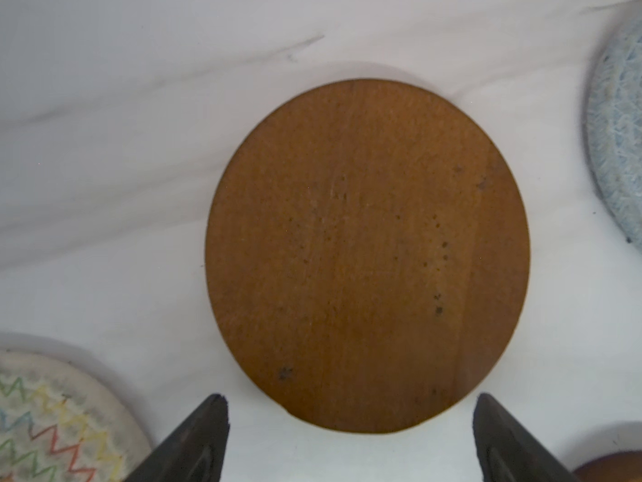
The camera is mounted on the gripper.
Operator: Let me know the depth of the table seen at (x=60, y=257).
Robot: 11.2 cm
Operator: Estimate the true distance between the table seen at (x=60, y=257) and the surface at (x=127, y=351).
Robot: 3.7 cm
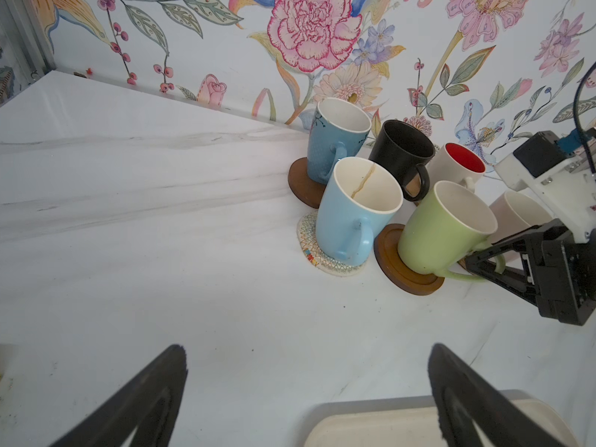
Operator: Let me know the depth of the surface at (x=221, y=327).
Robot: 25.1 cm
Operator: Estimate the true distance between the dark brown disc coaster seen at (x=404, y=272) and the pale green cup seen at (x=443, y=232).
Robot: 8.1 cm
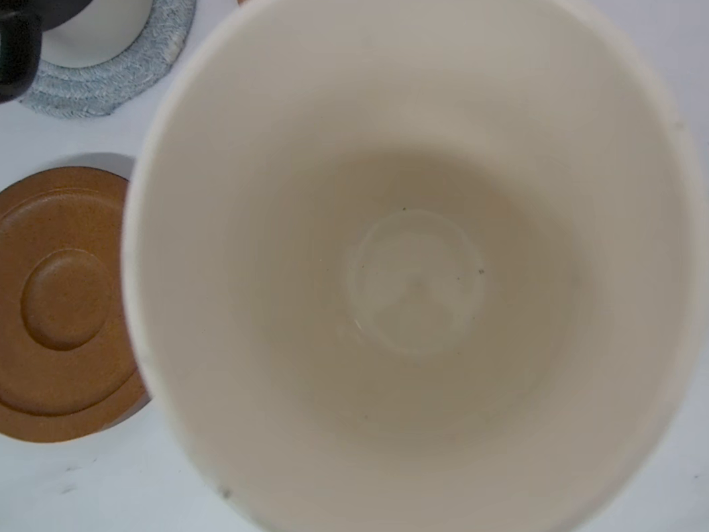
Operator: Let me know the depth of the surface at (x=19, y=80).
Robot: 17.4 cm
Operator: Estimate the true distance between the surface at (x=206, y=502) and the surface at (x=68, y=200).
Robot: 13.4 cm
